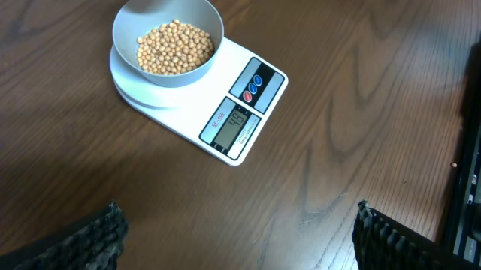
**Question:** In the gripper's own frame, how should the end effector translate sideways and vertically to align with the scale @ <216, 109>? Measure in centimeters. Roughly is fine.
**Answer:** left 3cm; down 4cm

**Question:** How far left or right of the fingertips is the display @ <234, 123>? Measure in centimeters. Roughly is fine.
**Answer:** left 1cm

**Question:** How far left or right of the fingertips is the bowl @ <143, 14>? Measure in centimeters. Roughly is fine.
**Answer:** left 12cm

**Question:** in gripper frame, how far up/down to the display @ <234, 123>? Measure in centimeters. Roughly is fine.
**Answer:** down 5cm

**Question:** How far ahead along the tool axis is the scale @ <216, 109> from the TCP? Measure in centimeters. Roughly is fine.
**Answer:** about 22cm

